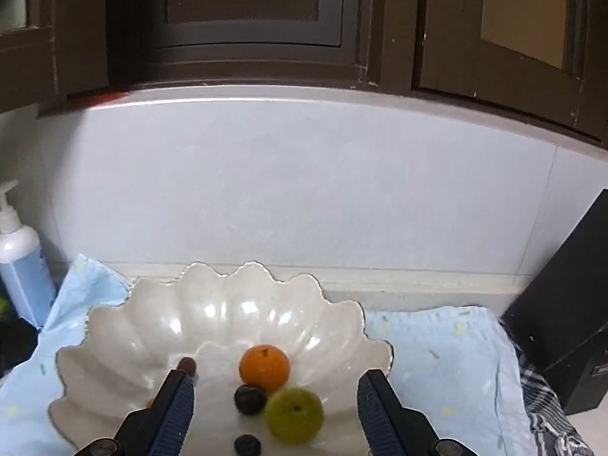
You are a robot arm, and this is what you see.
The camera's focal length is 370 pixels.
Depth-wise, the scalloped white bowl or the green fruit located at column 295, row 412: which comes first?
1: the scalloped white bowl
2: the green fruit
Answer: 2
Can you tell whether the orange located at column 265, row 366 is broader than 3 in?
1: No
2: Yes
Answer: 1
